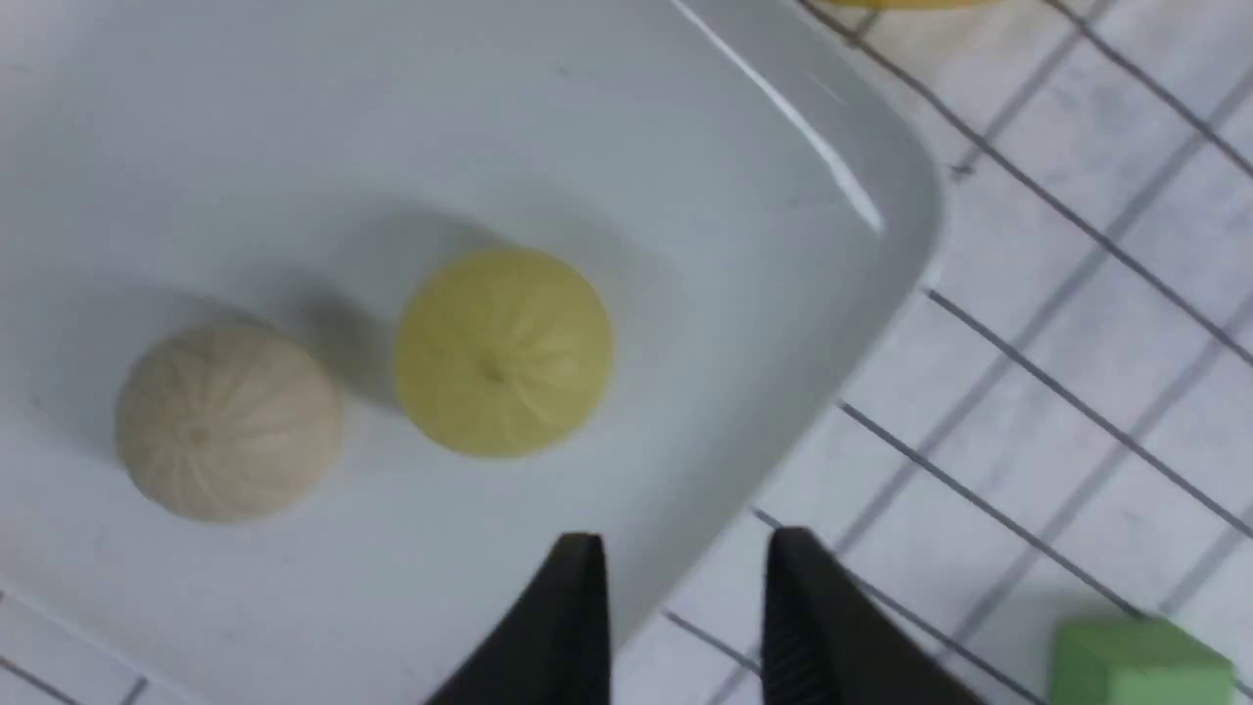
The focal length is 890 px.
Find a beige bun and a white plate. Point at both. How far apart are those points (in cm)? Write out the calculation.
Beige bun: at (227, 418), depth ~ 20.9 cm
White plate: at (586, 117), depth ~ 23.7 cm
Difference in the image plane ~ 11.4 cm
Depth difference = 23.7 - 20.9 = 2.8 cm
Total distance = sqrt(difference in the image plane**2 + depth difference**2) = sqrt(11.4**2 + 2.8**2) = 11.7 cm
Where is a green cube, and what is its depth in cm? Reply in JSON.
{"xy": [1139, 661], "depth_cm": 24.4}
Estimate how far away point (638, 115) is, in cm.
23.6
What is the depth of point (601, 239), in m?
0.24
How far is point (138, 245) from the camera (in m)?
0.24
